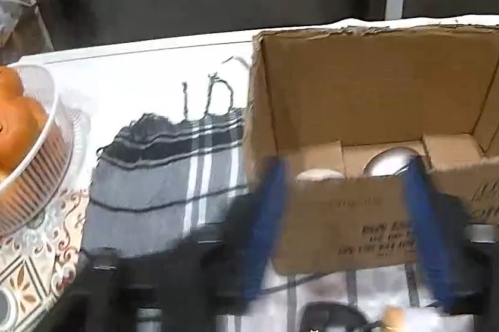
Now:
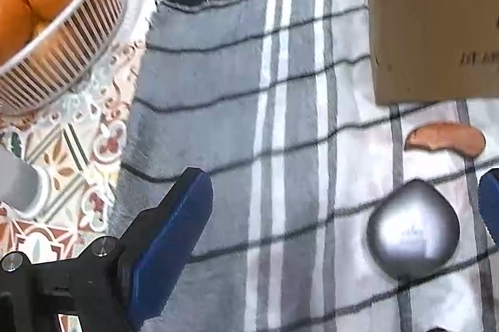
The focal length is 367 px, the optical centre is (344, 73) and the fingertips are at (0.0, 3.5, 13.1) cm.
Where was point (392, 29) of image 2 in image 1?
[277, 236]
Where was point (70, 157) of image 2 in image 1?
[32, 287]
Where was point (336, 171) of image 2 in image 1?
[241, 331]
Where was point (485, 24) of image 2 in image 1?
[354, 232]
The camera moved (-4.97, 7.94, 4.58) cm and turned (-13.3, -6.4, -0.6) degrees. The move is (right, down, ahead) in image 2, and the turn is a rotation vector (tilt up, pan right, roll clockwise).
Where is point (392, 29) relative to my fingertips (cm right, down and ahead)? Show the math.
Same point in image 1: (277, 236)
Lens distortion: too large to triangulate
Estimated depth ~ 19.8 cm
Right of the camera = (x - centre x) * depth / focal length = (392 - 344) * 19.8 / 367 = 2.6 cm
Down from the camera = (y - centre y) * depth / focal length = (29 - 73) * 19.8 / 367 = -2.4 cm
Offset = (right, down, depth) - fingertips = (2.6, -2.4, 19.8) - (0.0, 3.5, 13.1) = (2.6, -5.9, 6.7) cm
Would the fingertips close on that exact spot? no
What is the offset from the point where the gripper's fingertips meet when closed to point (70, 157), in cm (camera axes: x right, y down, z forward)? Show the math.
Same point in image 1: (32, 287)
Lens distortion: too large to triangulate
Estimated depth ~ 24.3 cm
Right of the camera ~ -23.5 cm
Down from the camera ~ 7.2 cm
Offset = (right, down, depth) - fingertips = (-23.5, 7.2, 24.3) - (0.0, 3.5, 13.1) = (-23.5, 3.7, 11.2) cm
Would the fingertips close on that exact spot? no
